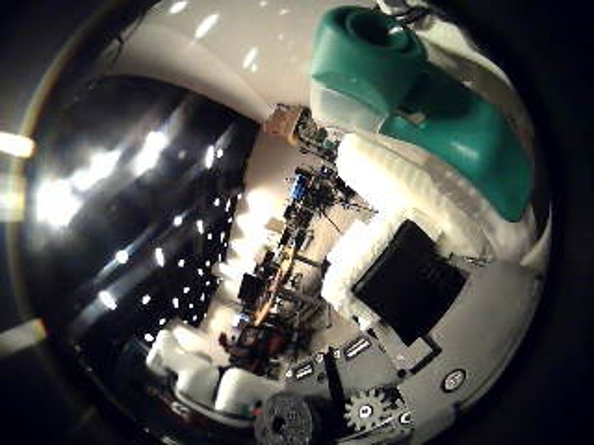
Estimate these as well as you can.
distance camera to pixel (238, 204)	6.06 m.
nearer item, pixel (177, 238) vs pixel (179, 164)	Pixel (179, 164).
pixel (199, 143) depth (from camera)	3.06 m.
